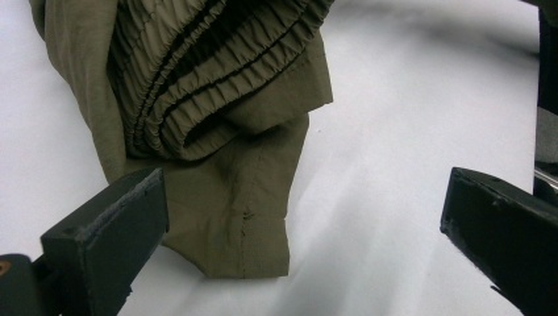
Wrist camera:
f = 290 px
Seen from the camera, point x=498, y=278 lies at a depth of 2.8 in.
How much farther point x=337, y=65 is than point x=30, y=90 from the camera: 2.6 in.
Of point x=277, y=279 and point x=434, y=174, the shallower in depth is point x=277, y=279.
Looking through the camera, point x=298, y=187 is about 6.1 in away.
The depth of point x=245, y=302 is 4.7 in.
